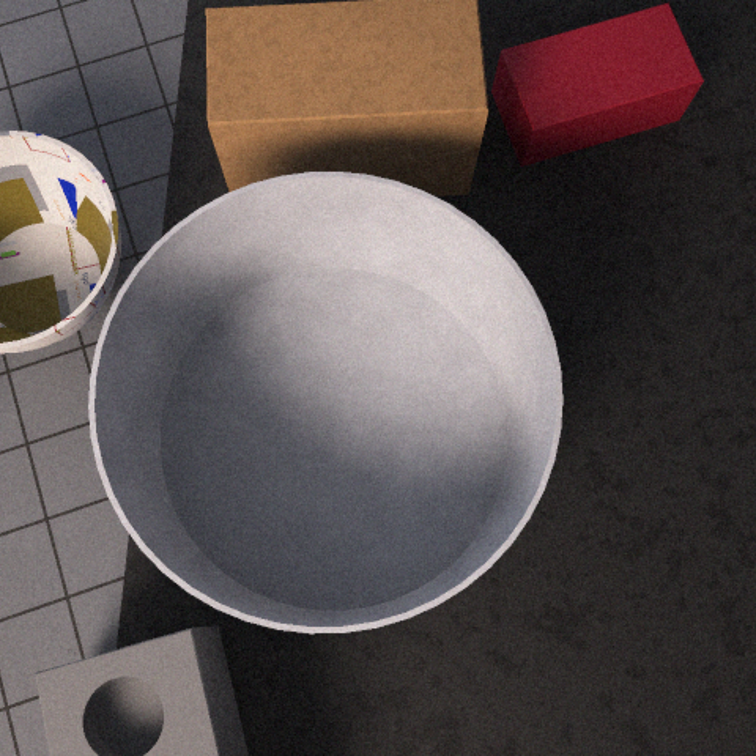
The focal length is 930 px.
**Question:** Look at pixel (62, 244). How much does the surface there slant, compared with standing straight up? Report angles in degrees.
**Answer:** 90

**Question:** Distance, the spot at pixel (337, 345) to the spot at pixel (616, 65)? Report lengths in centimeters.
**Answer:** 16

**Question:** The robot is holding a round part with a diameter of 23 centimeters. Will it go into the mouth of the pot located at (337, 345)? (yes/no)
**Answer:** No.

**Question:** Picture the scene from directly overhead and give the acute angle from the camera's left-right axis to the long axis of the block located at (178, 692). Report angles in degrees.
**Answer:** 74

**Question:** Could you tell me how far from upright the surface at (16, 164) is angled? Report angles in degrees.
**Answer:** 18

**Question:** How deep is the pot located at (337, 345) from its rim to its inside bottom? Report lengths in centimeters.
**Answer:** 7

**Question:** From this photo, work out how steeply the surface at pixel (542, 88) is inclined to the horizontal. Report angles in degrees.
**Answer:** 0

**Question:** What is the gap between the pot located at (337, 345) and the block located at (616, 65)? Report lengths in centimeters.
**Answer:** 7

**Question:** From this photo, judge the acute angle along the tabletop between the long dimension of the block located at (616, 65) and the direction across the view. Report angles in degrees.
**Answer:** 18

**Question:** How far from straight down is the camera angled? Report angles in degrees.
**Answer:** 14

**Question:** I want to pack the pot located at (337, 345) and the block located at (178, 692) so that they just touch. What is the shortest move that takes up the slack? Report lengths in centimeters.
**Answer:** 1

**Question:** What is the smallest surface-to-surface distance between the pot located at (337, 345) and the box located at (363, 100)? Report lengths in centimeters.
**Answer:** 3

